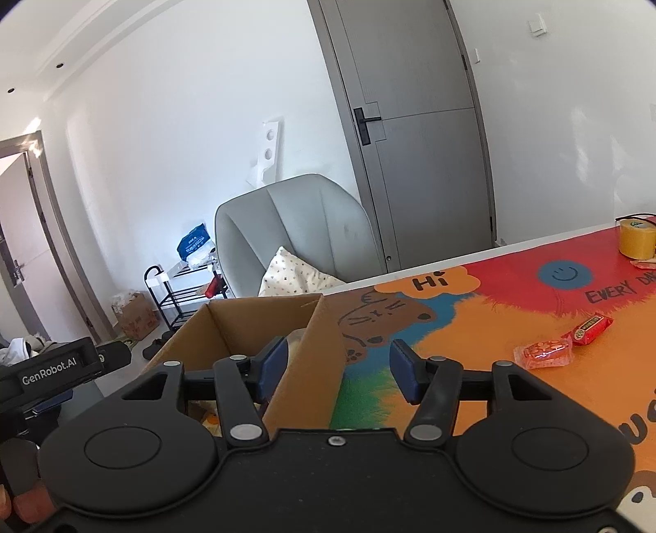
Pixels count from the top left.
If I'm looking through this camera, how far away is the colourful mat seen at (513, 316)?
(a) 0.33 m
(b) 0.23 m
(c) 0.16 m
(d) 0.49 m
a
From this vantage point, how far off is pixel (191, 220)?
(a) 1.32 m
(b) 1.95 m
b
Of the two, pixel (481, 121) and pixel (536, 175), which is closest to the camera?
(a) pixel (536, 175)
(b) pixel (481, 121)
a
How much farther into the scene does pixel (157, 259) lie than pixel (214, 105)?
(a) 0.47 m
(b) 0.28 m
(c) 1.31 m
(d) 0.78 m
a
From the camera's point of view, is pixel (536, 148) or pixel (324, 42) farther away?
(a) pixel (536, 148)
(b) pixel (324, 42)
b
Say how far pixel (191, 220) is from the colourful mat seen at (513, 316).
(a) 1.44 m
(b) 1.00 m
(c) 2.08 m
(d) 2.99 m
c
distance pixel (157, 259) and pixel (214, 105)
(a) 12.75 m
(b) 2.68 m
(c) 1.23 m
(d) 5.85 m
c
